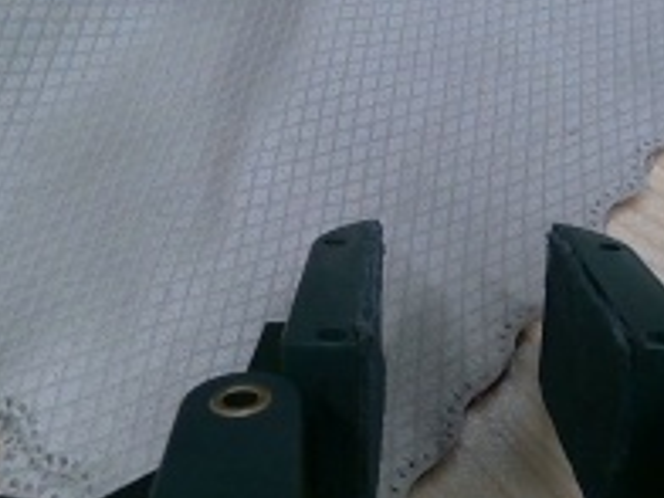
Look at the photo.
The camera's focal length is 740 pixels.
Prompt: What's the range from the camera to the cloth at [249, 96]? Answer in a sentence.
Response: From the look of it, the cloth at [249, 96] is 13.9 centimeters from the camera.

Prompt: Where along the depth axis is the point at [276, 225], counting from the camera? Answer in a sentence.
Response: The distance between the lens and the point at [276, 225] is 11.6 centimeters.

Prompt: Quick check: how far is the cloth at [249, 96] from the point at [438, 181]? Answer in a sentence.
Response: The distance separating the cloth at [249, 96] and the point at [438, 181] is roughly 4.0 centimeters.

